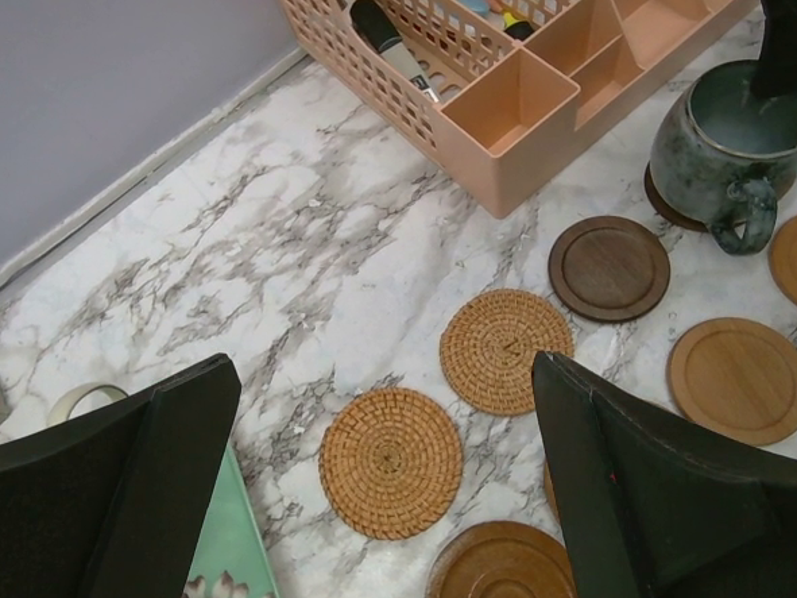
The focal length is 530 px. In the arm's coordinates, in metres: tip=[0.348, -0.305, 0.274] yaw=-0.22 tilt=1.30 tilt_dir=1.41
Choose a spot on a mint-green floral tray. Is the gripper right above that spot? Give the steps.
Mint-green floral tray: at (229, 582)
Spot straight below the gripper: (465, 468)
Error right in the picture ≈ -0.173 m
Error up in the picture ≈ -0.076 m
Picture right, in the arm's axes = (cos(yaw), sin(yaw)) = (cos(-0.22), sin(-0.22)) = (0.976, -0.218)
Picture up, in the arm's axes = (-sin(yaw), cos(yaw)) = (0.218, 0.976)
Move = error right * picture right + error up * picture up = -0.173 * (0.976, -0.218) + (-0.076) * (0.218, 0.976) = (-0.185, -0.036) m
Goal = tip + move = (0.348, -0.305) + (-0.185, -0.036) = (0.163, -0.341) m
Length of the move = sqrt((-0.185)^2 + (-0.036)^2) = 0.188 m
Lined up (within 0.02 m)? 0.188 >= 0.02, so no
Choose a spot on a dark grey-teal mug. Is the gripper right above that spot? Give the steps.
Dark grey-teal mug: at (732, 149)
Spot straight below the gripper: (465, 468)
Error right in the picture ≈ 0.195 m
Error up in the picture ≈ 0.188 m
Picture right, in the arm's axes = (cos(yaw), sin(yaw)) = (cos(-0.22), sin(-0.22)) = (0.976, -0.218)
Picture up, in the arm's axes = (-sin(yaw), cos(yaw)) = (0.218, 0.976)
Move = error right * picture right + error up * picture up = 0.195 * (0.976, -0.218) + 0.188 * (0.218, 0.976) = (0.231, 0.141) m
Goal = tip + move = (0.348, -0.305) + (0.231, 0.141) = (0.579, -0.164) m
Length of the move = sqrt(0.231^2 + 0.141^2) = 0.271 m
Lined up (within 0.02 m)? 0.271 >= 0.02, so no
